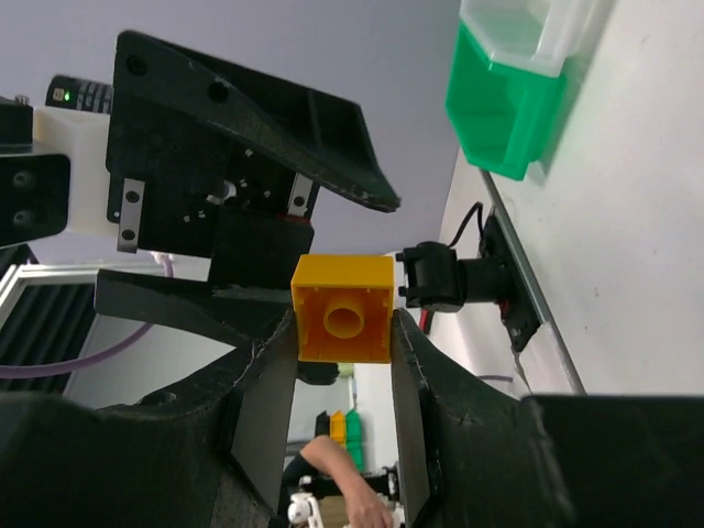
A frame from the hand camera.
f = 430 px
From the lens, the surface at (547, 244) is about 492 mm away.
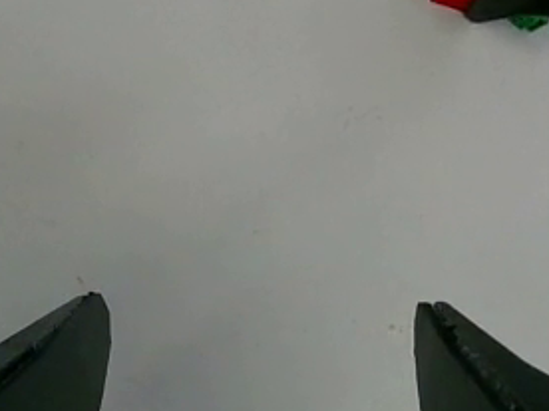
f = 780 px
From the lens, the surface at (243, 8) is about 400 mm away.
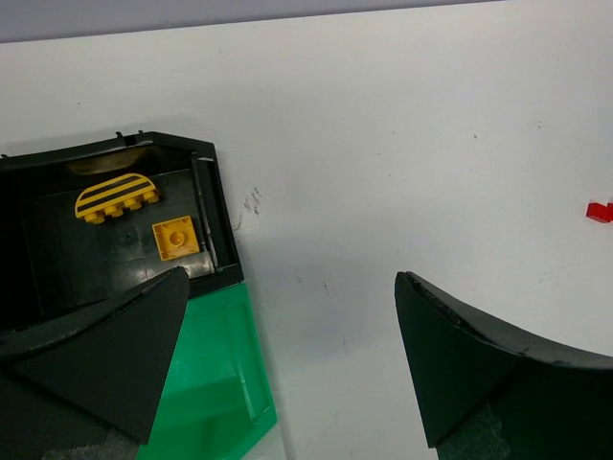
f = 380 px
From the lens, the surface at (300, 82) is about 364 mm away.
